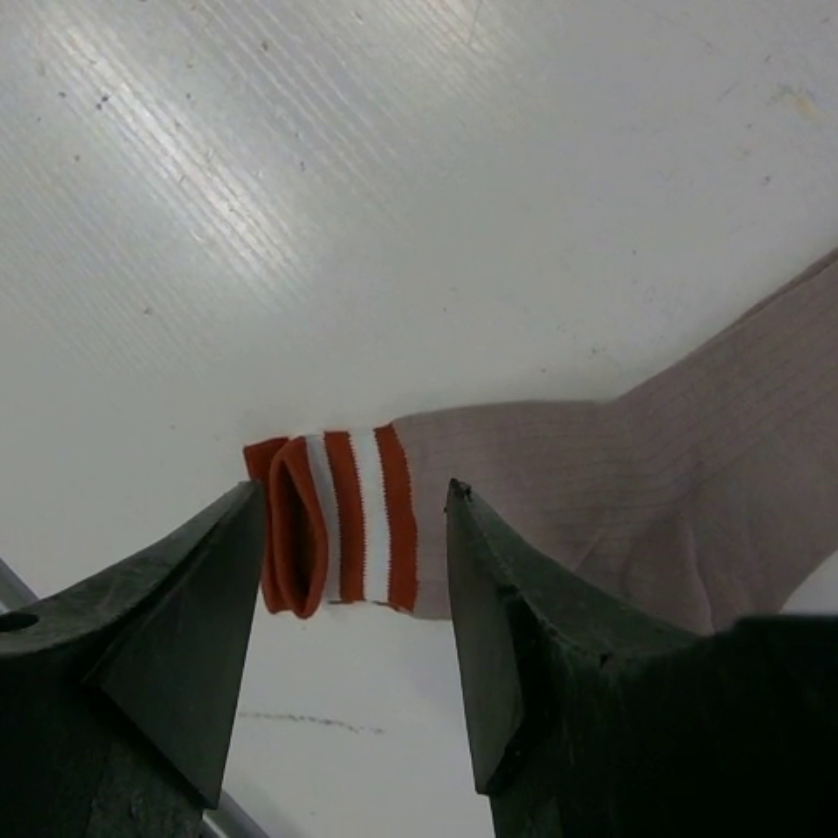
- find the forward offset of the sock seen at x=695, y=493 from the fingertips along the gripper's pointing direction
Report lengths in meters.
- 0.043 meters more.
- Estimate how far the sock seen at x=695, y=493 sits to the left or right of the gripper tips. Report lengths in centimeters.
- My estimate is 10.9 centimeters right.
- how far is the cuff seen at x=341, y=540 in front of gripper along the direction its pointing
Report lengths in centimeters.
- About 4.7 centimeters, forward only.
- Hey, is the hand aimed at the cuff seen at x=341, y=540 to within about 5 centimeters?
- no
